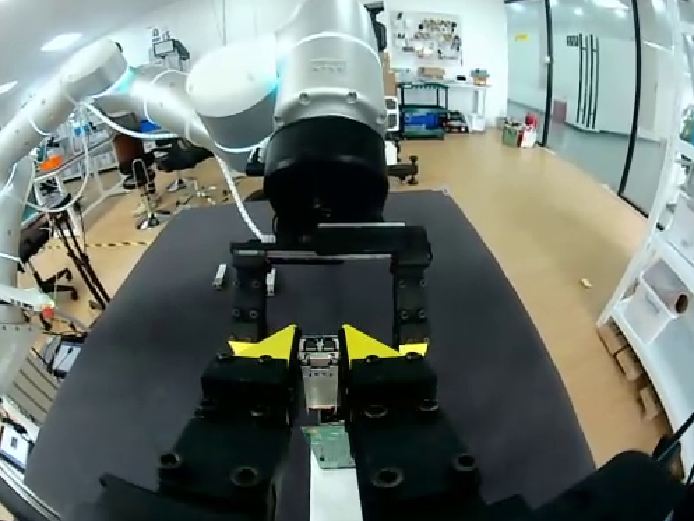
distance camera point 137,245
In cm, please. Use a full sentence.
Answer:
The camera is separated from point 137,245 by 192 centimetres.
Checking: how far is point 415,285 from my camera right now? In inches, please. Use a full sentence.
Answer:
Along the camera's viewing axis, point 415,285 is 6 inches out.
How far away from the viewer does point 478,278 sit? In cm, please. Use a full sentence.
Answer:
The camera is separated from point 478,278 by 43 centimetres.
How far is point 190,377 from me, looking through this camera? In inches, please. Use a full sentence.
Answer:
The distance between the lens and point 190,377 is 12 inches.
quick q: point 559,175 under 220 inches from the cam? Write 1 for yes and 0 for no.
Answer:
1
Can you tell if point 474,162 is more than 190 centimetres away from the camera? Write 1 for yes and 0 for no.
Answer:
1
